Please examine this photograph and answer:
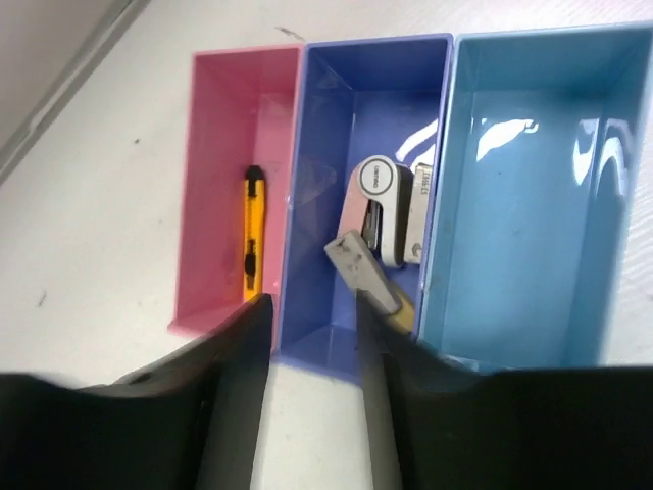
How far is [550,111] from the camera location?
220mm

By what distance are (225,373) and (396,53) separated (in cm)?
17.6

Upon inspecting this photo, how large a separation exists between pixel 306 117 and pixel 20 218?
0.383 m

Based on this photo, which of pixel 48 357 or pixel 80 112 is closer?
pixel 80 112

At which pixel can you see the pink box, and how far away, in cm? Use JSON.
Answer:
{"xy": [219, 153], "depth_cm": 26.0}

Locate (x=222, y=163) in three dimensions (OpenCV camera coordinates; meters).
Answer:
(-0.069, -0.055, 0.263)

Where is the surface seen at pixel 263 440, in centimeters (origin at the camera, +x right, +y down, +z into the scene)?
(-5.0, 14.8, 30.8)

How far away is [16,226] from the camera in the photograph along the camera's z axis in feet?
1.402

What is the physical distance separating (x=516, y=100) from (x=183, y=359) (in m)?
0.222

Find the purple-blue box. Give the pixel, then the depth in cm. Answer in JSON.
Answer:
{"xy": [327, 143], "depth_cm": 23.5}

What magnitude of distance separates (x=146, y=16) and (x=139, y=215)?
0.172 metres

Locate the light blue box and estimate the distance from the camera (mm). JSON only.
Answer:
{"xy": [531, 194], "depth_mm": 226}

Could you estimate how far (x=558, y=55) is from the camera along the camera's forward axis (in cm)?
17.5

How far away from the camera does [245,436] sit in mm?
99

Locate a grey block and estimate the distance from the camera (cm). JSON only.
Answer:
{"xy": [362, 267], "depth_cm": 23.4}

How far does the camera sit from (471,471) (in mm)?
40

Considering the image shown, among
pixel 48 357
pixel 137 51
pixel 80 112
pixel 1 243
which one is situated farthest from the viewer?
pixel 1 243

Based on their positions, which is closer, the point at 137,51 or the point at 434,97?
the point at 434,97

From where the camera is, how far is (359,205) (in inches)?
9.51

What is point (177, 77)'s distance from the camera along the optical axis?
13.07 inches

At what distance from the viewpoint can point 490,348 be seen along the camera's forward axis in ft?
0.777
